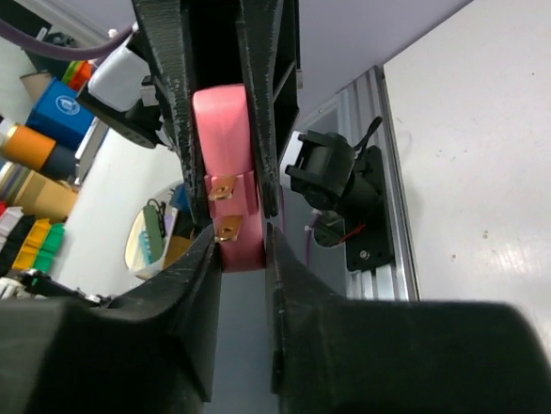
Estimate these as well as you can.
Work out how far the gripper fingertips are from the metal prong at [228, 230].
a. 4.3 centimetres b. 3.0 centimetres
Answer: b
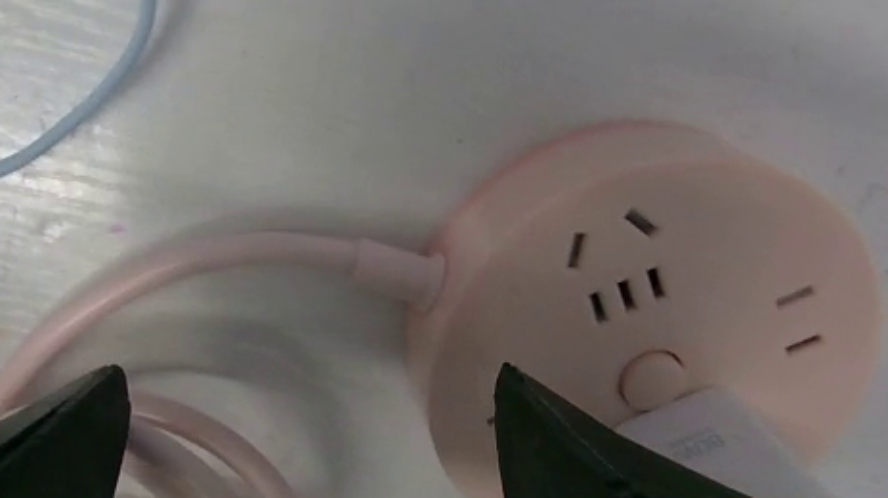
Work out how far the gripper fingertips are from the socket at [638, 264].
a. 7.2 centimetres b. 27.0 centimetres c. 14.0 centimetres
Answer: a
